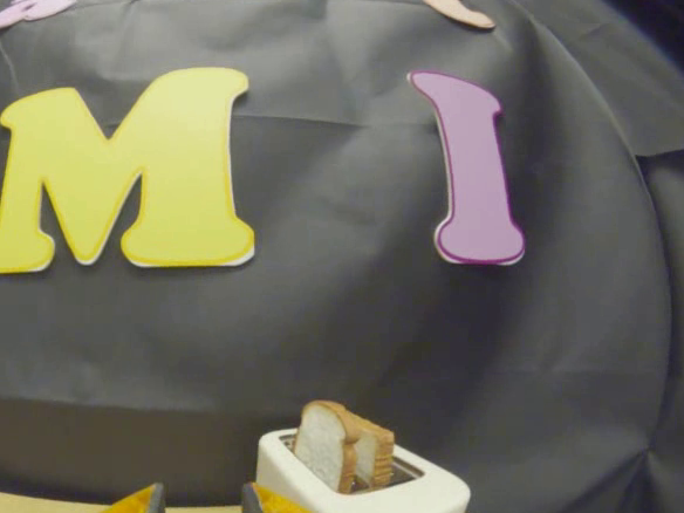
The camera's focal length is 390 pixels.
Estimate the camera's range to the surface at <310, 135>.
18.0 inches
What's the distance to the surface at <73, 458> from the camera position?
11.9 inches
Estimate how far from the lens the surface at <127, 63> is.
17.6 inches
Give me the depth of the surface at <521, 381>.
19.0 inches
